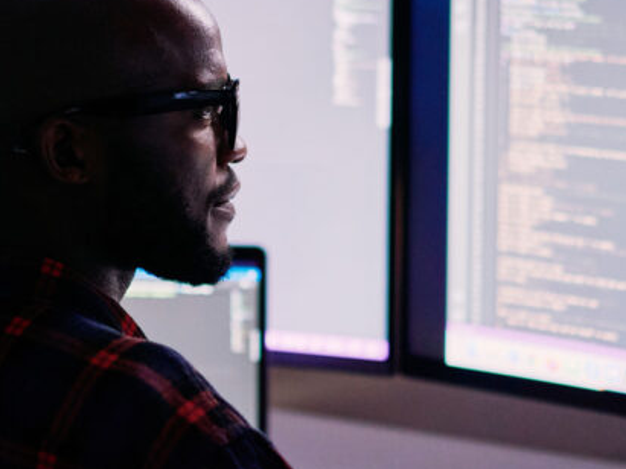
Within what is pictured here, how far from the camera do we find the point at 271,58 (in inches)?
50.4

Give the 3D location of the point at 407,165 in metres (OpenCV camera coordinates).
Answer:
(0.08, -0.06, 1.23)

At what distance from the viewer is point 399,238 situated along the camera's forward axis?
1.27m

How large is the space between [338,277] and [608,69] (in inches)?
12.1

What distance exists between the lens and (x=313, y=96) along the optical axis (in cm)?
128

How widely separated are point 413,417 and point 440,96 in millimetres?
397

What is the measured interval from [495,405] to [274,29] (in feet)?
1.38

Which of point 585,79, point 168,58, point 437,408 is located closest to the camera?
point 168,58

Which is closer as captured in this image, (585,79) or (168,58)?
(168,58)

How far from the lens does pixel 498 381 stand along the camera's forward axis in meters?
1.21

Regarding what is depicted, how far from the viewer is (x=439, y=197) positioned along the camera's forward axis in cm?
122

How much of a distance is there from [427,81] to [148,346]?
56cm

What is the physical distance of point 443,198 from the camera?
121 cm

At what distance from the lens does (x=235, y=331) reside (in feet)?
4.11

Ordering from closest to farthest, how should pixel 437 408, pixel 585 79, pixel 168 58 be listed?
1. pixel 168 58
2. pixel 585 79
3. pixel 437 408

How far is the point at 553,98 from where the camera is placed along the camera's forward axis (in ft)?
3.75

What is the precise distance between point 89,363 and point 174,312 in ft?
1.82

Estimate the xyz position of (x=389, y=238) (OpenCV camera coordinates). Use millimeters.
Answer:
(63, 3, 1260)

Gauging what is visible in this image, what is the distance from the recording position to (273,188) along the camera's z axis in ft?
4.25

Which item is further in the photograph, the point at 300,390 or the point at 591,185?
the point at 300,390

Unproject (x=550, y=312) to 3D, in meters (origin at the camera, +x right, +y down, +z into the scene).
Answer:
(0.18, 0.06, 1.17)

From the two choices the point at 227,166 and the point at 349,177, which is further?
the point at 349,177

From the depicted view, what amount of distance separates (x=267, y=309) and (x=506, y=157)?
0.84 feet
